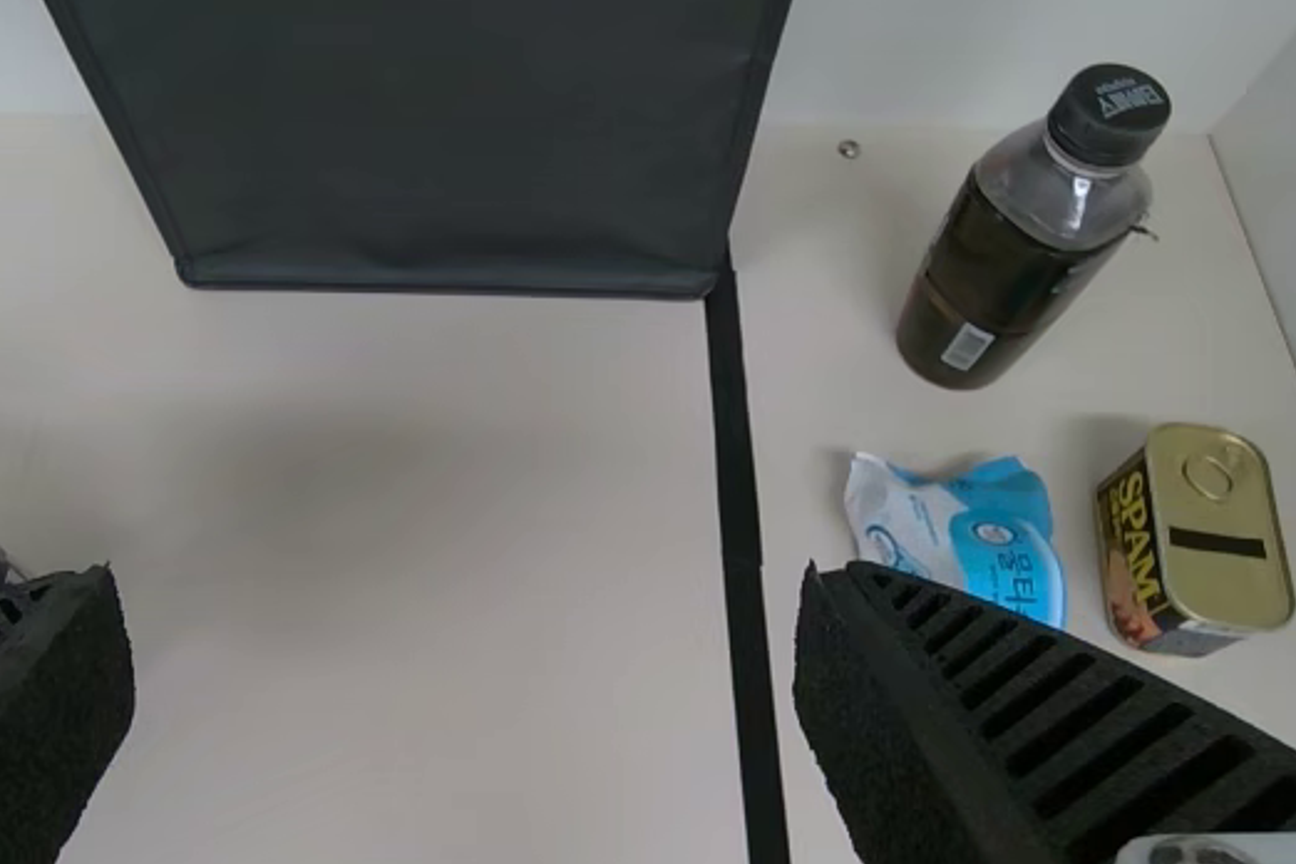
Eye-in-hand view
Which half of the photo, left or right, would you crop off to get rid of the dark bottle seen at (1053,202)? Return JSON. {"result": "right"}
Does dragging the can seen at (1190,530) rightward take it away from the middle of the image? Return JSON. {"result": "yes"}
